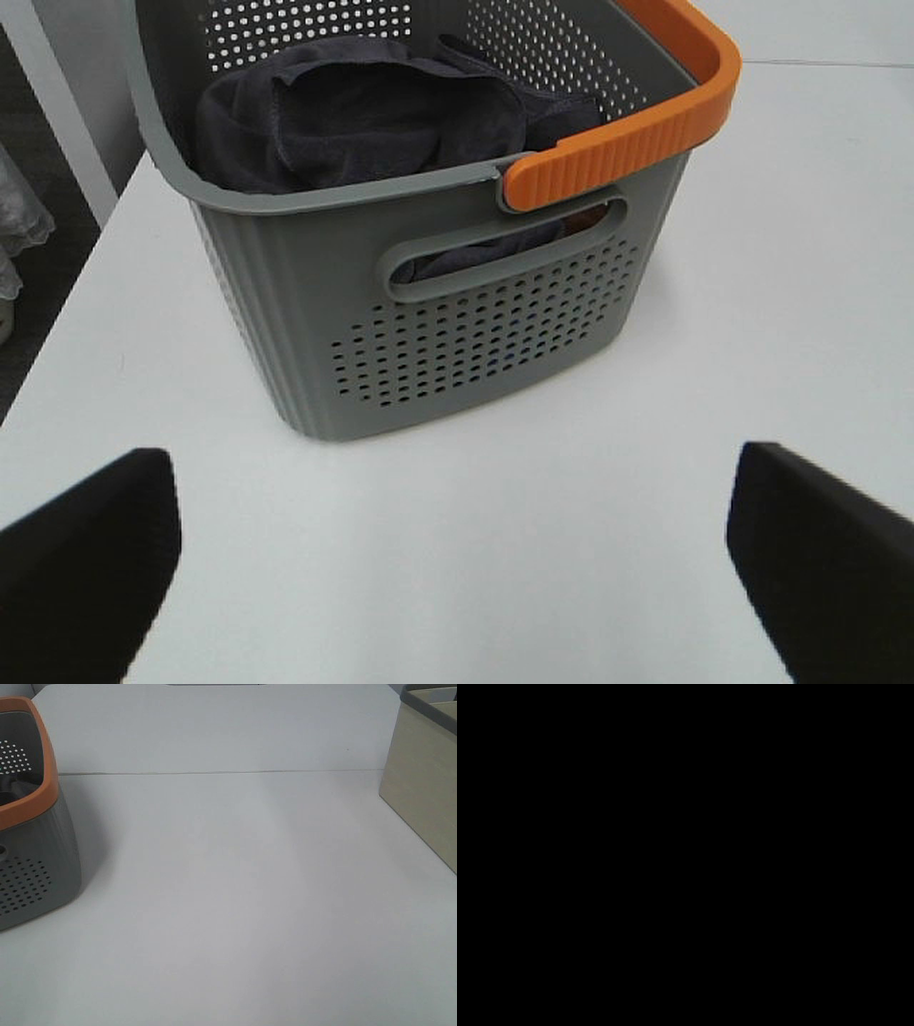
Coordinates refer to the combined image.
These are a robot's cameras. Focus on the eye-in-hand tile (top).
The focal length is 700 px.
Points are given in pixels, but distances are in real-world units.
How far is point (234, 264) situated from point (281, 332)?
4.3 centimetres

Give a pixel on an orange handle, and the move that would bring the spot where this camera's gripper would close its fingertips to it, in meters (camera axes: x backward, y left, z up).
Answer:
(643, 135), offset (-0.169, -0.077, 0.104)

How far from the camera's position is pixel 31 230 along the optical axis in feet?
4.335

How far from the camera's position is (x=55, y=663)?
0.086 metres

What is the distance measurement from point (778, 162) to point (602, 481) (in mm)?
345

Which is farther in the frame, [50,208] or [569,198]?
[50,208]

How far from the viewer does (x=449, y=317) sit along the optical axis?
337 millimetres

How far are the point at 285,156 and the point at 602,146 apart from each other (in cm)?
20.7

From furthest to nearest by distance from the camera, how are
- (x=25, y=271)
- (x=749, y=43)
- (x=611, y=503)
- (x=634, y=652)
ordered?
(x=25, y=271), (x=749, y=43), (x=611, y=503), (x=634, y=652)

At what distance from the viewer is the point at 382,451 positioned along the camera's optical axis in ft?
1.322

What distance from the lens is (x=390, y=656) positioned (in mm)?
333

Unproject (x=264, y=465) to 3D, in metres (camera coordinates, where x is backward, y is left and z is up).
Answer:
(-0.397, 0.106, -0.087)

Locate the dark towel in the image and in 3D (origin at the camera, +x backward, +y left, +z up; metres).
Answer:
[364, 115], at (-0.442, 0.056, 0.122)

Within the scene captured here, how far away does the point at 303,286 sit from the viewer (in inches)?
11.49

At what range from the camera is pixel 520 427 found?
41.5 cm

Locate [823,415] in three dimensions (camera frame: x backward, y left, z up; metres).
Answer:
(-0.425, -0.221, -0.063)

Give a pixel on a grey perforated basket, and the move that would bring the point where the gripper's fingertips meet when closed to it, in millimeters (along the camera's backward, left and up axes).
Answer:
(472, 329), offset (-231, -9, 23)

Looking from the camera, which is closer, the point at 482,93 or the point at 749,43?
the point at 482,93

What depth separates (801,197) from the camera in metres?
0.558

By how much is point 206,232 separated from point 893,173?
54.7 cm
